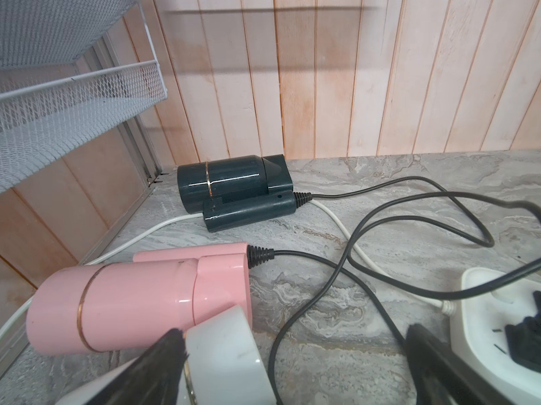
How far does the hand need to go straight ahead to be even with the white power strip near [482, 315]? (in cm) 5.9 cm.
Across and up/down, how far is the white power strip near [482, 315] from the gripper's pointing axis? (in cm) Right 14.6 cm and down 6.2 cm.
